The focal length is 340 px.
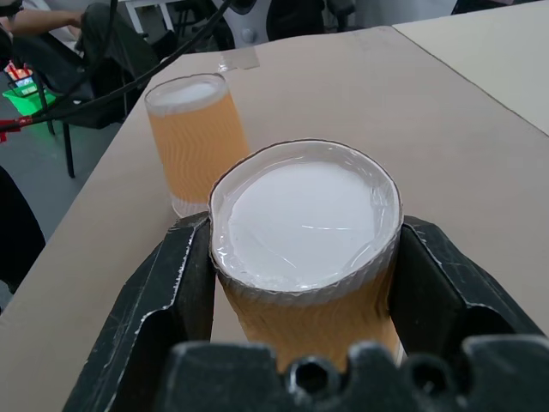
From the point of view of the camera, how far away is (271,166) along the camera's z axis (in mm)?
109

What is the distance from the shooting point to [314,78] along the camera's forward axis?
436 mm

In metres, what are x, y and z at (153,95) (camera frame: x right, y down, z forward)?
(-0.072, -0.067, 0.211)

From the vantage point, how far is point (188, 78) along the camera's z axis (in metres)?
0.218

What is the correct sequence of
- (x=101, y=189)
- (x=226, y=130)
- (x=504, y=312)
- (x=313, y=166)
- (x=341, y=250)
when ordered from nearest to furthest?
(x=504, y=312)
(x=341, y=250)
(x=313, y=166)
(x=226, y=130)
(x=101, y=189)

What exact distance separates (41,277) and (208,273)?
7.41 inches

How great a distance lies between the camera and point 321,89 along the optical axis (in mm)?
404

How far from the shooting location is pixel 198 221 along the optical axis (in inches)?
3.60

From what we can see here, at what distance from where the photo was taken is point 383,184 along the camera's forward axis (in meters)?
0.094

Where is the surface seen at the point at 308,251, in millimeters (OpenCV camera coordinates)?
(9, 12, 82)

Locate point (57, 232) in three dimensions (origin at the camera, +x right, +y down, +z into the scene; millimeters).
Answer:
(-159, 22, 253)

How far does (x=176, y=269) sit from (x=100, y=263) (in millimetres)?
182

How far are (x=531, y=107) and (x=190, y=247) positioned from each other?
1.176 ft

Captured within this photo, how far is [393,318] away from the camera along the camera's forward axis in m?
0.086

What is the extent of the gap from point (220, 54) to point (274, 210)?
55.0 cm

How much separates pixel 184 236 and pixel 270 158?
0.136ft

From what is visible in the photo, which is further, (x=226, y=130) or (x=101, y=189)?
(x=101, y=189)

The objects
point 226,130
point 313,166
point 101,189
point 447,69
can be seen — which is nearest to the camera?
point 313,166

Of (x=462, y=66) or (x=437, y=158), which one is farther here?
(x=462, y=66)

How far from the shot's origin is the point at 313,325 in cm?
7.8

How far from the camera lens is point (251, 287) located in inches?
2.99

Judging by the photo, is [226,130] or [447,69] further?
[447,69]

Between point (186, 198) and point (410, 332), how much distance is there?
18.4 centimetres
